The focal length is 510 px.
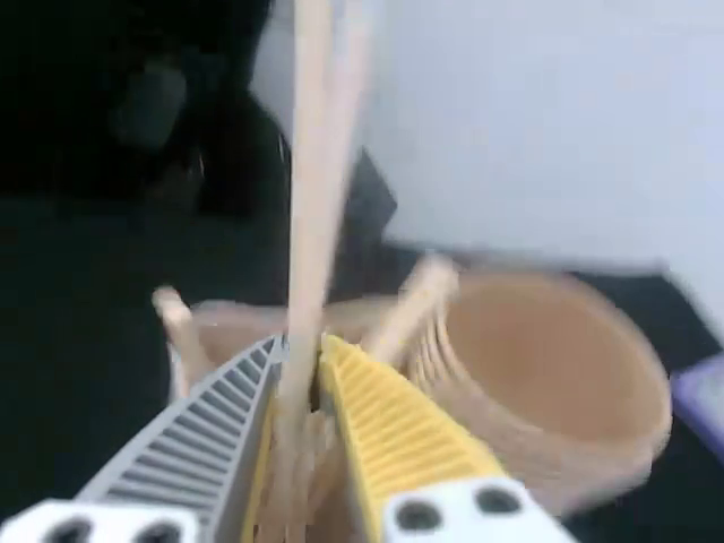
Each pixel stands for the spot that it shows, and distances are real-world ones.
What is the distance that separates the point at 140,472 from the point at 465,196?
2.499ft

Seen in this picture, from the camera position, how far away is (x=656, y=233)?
0.682 meters

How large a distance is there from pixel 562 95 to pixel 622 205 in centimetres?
16.6

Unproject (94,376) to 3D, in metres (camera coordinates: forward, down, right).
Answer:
(0.310, 0.067, -0.153)

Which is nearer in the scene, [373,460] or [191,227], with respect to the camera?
[373,460]

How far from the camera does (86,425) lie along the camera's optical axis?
286 mm

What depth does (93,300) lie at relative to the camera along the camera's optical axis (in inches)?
13.89

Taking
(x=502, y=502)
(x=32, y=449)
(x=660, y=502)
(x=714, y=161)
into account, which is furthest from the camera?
(x=714, y=161)

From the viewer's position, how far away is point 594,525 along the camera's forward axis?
13.95 inches

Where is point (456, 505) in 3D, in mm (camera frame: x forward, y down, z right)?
(74, 35, 15)

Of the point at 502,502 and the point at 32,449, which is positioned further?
the point at 32,449

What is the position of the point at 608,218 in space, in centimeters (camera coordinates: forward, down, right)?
(70.6, -6.2, 35.3)

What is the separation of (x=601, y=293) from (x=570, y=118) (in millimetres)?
237

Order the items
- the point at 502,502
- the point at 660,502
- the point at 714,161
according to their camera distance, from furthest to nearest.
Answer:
the point at 714,161, the point at 660,502, the point at 502,502

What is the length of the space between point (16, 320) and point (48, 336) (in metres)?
0.022

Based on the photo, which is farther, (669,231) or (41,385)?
(669,231)

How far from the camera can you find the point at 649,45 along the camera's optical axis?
595mm

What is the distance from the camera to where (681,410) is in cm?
46.5

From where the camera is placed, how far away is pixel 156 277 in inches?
15.29

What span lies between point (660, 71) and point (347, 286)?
1.492 ft

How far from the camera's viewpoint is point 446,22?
72.0 cm

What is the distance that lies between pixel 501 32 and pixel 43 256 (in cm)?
60.4

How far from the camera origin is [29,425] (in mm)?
277
